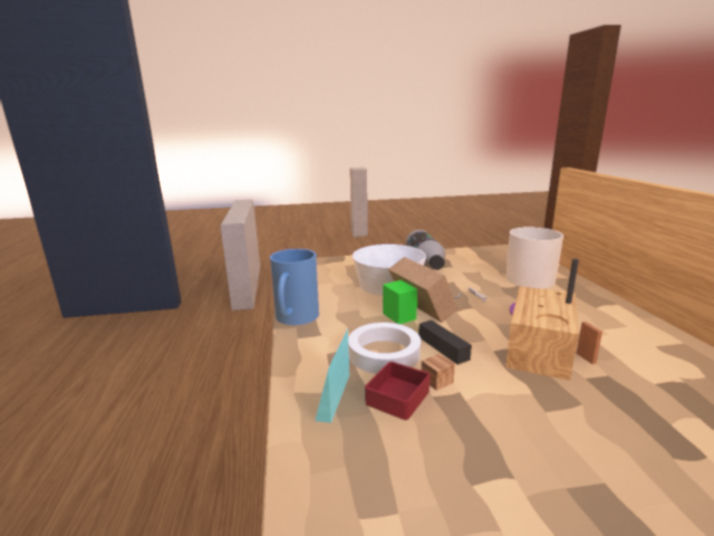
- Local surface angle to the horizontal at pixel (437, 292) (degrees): 90
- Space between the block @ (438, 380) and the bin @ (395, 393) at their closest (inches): 0.2
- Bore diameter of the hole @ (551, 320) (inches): 1.6
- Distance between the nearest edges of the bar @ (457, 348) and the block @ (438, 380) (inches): 1.3
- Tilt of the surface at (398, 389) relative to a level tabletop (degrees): 0
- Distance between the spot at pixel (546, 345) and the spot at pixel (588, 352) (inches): 3.3
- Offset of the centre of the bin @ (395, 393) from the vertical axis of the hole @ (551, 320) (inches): 8.5
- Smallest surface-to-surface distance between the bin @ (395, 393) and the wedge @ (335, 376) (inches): 1.2
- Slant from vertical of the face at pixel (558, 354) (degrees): 0
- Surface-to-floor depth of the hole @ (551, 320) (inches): 0.2
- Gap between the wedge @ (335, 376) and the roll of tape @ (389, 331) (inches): 0.8
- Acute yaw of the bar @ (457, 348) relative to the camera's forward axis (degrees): 28
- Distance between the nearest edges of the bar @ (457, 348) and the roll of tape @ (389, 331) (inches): 0.8
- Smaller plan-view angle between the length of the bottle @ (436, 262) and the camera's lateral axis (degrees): 83
